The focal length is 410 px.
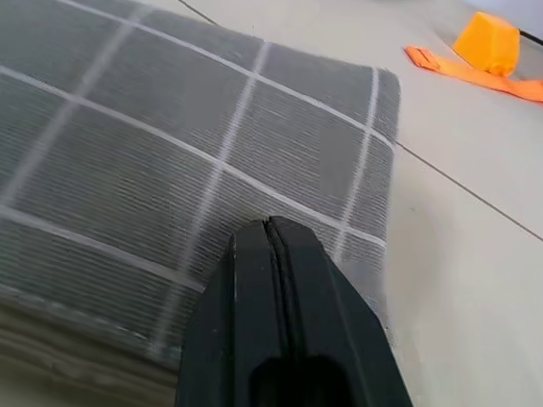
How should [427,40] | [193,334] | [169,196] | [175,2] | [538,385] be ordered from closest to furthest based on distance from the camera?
[193,334]
[169,196]
[538,385]
[175,2]
[427,40]

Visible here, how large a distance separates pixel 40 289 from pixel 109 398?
28mm

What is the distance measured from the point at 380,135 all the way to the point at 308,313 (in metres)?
0.090

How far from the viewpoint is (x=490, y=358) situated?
131 millimetres

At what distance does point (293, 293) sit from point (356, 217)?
0.057 metres

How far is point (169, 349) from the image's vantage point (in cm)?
7.7

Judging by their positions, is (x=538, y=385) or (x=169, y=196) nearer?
(x=169, y=196)

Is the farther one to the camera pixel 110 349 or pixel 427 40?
pixel 427 40

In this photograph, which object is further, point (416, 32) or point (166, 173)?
point (416, 32)

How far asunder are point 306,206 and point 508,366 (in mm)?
84

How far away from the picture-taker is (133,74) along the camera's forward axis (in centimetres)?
10.9

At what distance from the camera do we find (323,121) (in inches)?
5.08

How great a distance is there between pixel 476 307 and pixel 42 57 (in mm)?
154

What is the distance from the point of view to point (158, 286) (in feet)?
0.269

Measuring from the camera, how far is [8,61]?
9.7 cm

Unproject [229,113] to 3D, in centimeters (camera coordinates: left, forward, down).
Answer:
(1.2, 11.6, -2.5)

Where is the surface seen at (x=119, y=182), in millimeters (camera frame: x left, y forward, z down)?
(34, 91, -5)

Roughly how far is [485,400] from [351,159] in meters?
0.079

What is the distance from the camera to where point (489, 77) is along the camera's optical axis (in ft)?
1.109

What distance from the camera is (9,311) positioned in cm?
7.3

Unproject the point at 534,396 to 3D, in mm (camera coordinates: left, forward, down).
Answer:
(-79, 126, 58)

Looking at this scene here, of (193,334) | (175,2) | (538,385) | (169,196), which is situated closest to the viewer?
(193,334)

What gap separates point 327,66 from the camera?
146 millimetres
